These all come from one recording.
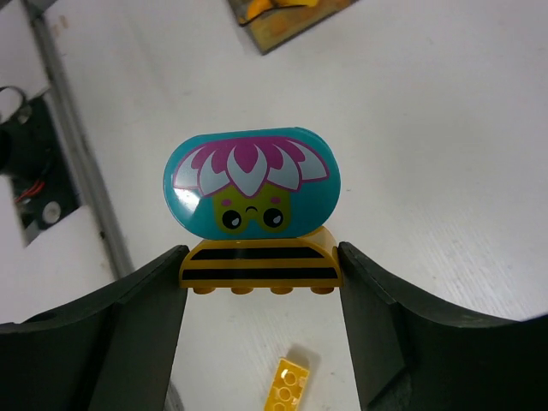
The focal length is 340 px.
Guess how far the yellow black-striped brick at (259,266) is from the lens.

Estimated at 124 millimetres.

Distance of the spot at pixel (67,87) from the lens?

Maybe 500 millimetres.

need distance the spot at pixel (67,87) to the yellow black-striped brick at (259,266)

About 525 millimetres apart.

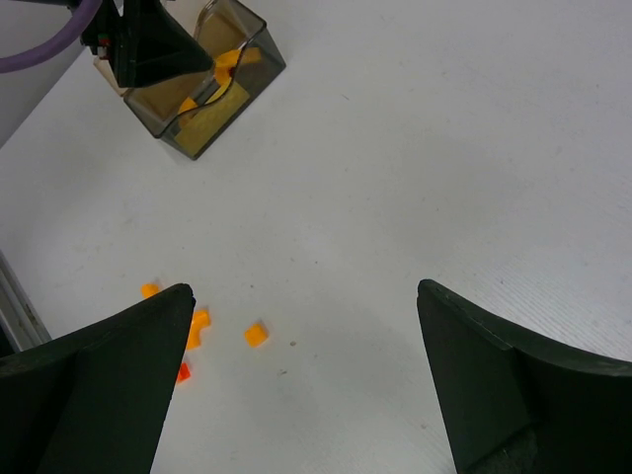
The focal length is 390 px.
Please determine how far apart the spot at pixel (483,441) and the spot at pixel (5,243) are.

Roughly 623 millimetres.

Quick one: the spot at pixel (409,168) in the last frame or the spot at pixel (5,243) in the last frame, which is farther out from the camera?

My answer is the spot at pixel (5,243) in the last frame.

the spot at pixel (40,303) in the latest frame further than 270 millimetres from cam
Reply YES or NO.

YES

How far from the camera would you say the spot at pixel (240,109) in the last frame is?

That's 437 millimetres.

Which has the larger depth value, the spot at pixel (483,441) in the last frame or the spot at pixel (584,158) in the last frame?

The spot at pixel (584,158) in the last frame is further away.

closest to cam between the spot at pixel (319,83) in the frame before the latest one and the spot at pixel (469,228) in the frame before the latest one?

It looks like the spot at pixel (469,228) in the frame before the latest one is nearer.

